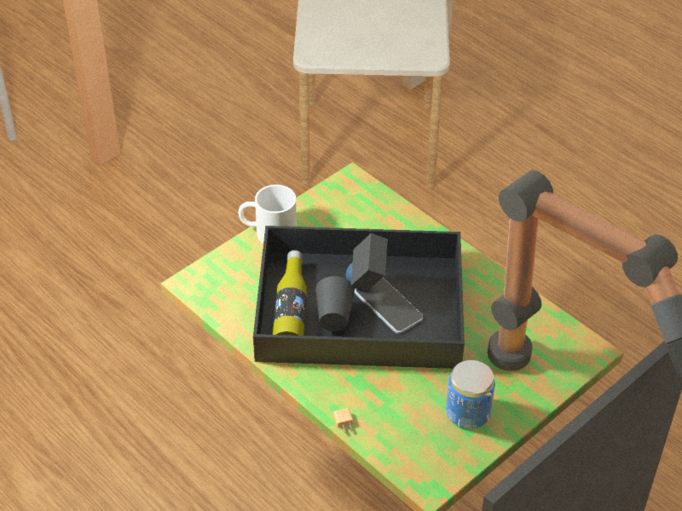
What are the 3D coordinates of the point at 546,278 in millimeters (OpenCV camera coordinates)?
(583, 64, 3712)

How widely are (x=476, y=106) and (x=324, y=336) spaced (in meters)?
1.942

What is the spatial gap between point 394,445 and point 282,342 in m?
0.292

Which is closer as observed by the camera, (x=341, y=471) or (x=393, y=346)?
(x=393, y=346)

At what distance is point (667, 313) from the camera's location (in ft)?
7.150

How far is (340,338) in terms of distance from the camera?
2.468 meters

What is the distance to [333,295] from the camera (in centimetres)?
254.4

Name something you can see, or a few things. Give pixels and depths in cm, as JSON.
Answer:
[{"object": "plug", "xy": [343, 418], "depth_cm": 241.1}, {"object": "bottle", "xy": [291, 299], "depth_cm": 255.3}]

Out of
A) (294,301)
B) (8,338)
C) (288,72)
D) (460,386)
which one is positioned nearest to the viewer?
(460,386)

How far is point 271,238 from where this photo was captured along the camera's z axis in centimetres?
269.7

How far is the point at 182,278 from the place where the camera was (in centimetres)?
267.5

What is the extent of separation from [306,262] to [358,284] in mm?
180

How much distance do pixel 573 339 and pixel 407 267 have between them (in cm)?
37.3

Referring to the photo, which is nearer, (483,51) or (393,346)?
(393,346)

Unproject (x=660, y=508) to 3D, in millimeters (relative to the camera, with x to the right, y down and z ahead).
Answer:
(777, 615, 3178)

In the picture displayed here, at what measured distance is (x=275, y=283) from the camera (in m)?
2.665

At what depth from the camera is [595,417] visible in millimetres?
2206

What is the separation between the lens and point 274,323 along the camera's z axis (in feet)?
8.325
